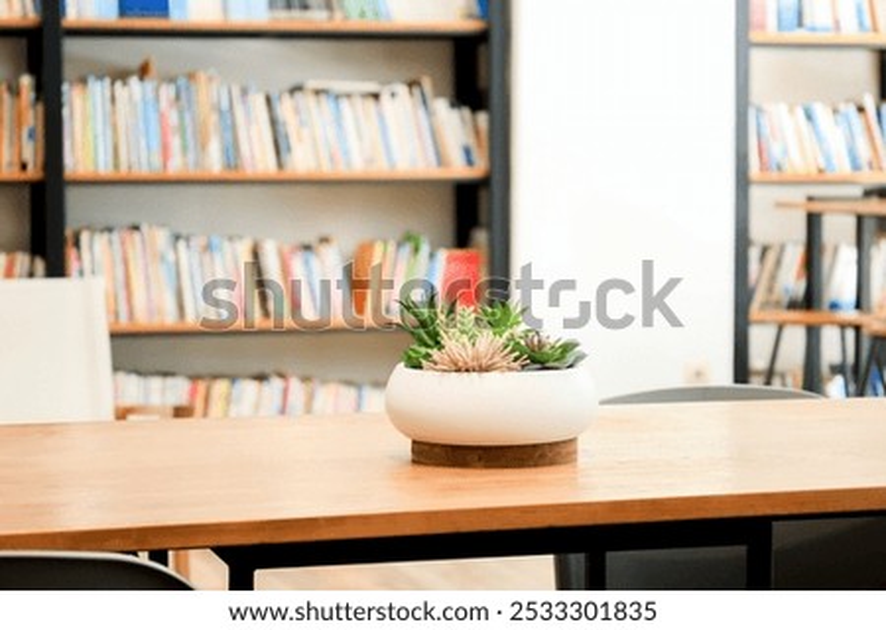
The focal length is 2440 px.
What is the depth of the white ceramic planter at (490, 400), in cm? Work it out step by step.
Endpoints: (384, 404), (597, 407)
Physical span: about 25.0 cm
Span in pixels = sqrt((597 - 384)^2 + (407 - 404)^2) = 213 px
Distance = focal length * physical span / span in pixels = 2440 * 25.0 / 213 = 286.4 cm
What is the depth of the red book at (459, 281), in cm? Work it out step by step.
Endpoints: (463, 248), (463, 305)
Physical span: about 17.3 cm
Span in pixels = 305 - 248 = 57 px
Distance = focal length * physical span / span in pixels = 2440 * 17.3 / 57 = 740.6 cm
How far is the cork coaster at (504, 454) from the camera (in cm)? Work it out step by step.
Endpoints: (411, 456), (577, 454)
Physical span: about 19.8 cm
Span in pixels = sqrt((577 - 411)^2 + (456 - 454)^2) = 166 px
Distance = focal length * physical span / span in pixels = 2440 * 19.8 / 166 = 291.0 cm
